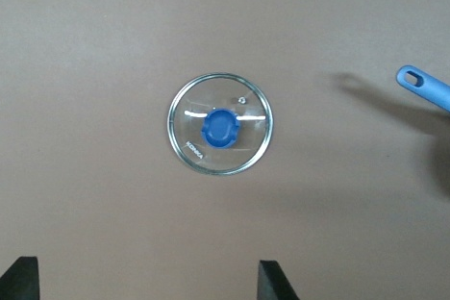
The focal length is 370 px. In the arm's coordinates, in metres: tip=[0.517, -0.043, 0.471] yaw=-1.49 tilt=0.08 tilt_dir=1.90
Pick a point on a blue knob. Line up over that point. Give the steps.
Blue knob: at (221, 124)
Spot straight below the gripper: (187, 147)
Offset right in the picture ≈ 0.055 m
Offset up in the picture ≈ 0.042 m
Picture right, in the arm's axes = (cos(yaw), sin(yaw)) = (cos(-1.49), sin(-1.49)) = (0.081, -0.997)
Picture up, in the arm's axes = (-sin(yaw), cos(yaw)) = (0.997, 0.081)
Move = offset right · picture right + offset up · picture up = 0.055 · (0.081, -0.997) + 0.042 · (0.997, 0.081) = (0.046, -0.051) m
Goal = tip + move = (0.517, -0.043) + (0.046, -0.051) = (0.563, -0.094) m
Length of the move = √(0.046² + (-0.051)²) = 0.069 m
Already lined up (within 0.02 m)? 0.069 ≥ 0.02, so no
